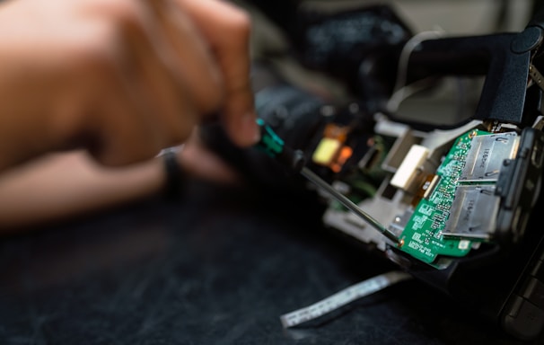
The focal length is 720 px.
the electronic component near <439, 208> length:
0.071 m
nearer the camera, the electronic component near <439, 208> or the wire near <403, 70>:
the electronic component
